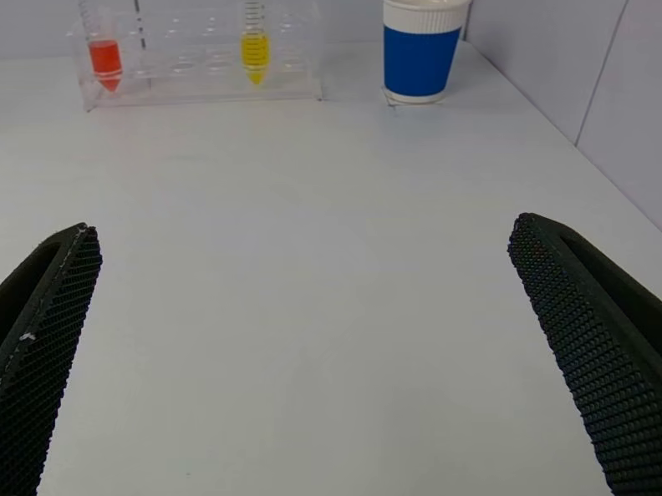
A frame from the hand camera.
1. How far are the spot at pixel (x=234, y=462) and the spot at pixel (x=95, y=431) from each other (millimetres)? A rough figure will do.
67
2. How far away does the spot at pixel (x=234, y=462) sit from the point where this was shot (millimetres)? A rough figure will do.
230
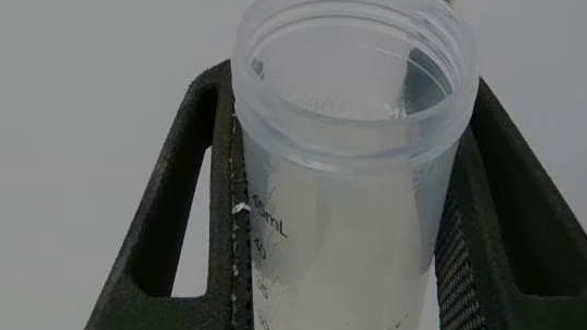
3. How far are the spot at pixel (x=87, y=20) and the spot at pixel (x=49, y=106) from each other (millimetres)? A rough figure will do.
55
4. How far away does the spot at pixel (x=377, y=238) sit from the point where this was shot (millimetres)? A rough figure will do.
146
